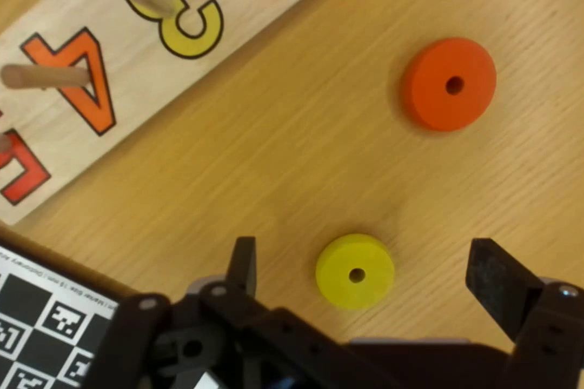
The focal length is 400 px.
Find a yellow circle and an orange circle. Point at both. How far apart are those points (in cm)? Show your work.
Yellow circle: at (355, 292), depth: about 18.5 cm
Orange circle: at (449, 85), depth: about 16.4 cm
Offset in the image plane: about 9.8 cm
Depth offset = 18.5 - 16.4 = 2.1 cm
Straight-line distance = sqrt(offset in the image plane^2 + depth offset^2) = sqrt(9.8^2 + 2.1^2) = 10.0 cm
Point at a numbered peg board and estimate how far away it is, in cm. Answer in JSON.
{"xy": [125, 81], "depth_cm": 14.9}
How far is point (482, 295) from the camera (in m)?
0.15
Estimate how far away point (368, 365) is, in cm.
7.8
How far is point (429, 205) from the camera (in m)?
0.19
